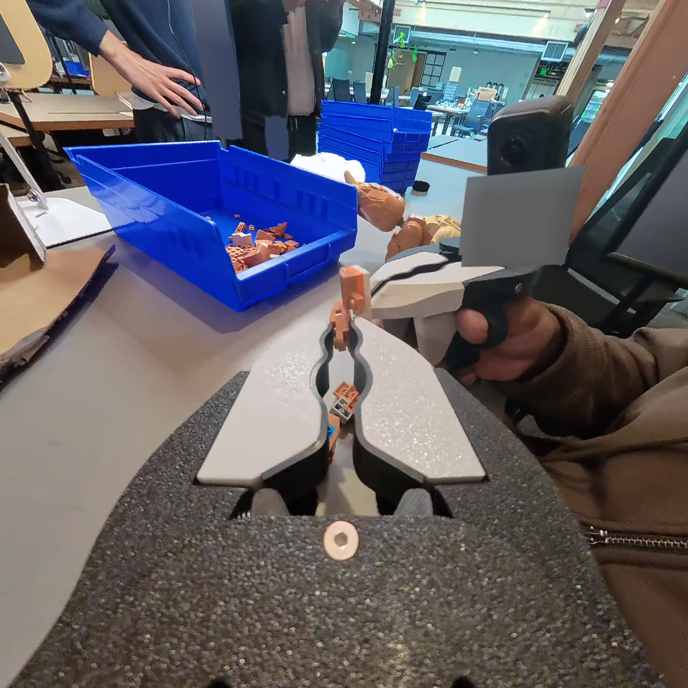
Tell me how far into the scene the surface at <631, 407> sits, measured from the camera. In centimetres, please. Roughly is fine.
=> 23 centimetres
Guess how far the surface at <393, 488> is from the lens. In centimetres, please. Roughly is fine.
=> 7 centimetres
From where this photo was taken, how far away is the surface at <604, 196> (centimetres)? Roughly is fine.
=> 140 centimetres
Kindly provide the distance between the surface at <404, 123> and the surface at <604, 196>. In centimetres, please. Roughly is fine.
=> 116 centimetres
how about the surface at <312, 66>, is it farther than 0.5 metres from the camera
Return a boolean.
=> true
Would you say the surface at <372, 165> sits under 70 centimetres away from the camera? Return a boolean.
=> false
